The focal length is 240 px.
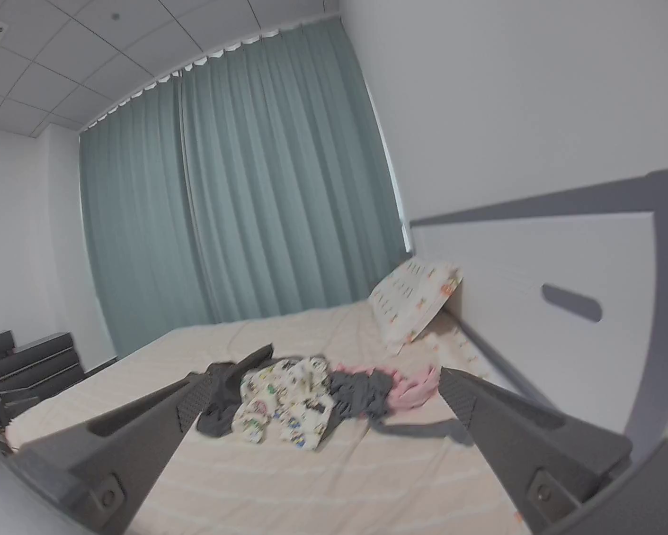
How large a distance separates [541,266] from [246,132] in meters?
2.131

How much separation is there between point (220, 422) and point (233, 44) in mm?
2870

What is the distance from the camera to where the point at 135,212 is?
193.1cm

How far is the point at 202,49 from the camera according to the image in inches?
63.98

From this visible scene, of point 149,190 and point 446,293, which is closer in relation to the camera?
point 446,293

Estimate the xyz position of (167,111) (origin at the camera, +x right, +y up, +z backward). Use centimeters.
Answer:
(-161.1, 150.8, -179.5)

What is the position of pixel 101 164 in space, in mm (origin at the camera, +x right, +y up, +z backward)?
(-2603, 1128, -1897)

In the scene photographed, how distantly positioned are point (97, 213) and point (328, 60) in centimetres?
287.3

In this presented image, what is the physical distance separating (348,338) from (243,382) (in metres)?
0.528

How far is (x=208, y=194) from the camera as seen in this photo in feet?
6.139

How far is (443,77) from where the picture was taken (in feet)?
1.992

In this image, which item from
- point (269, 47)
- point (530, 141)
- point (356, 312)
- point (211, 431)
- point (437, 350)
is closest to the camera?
point (530, 141)

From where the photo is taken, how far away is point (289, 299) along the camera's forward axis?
1951 mm

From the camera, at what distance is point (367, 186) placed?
184.1 cm

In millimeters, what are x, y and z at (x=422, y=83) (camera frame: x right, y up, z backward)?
(348, 693, -767)

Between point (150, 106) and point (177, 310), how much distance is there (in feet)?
6.927

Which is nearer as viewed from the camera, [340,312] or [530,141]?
[530,141]

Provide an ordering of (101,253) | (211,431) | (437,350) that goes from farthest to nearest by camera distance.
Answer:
1. (101,253)
2. (437,350)
3. (211,431)

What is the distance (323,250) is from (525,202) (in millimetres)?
1540

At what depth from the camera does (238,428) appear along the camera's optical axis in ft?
1.849

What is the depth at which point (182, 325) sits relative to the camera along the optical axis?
203.0cm

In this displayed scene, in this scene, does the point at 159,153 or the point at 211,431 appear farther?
the point at 159,153

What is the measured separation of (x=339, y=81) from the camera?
67.48 inches
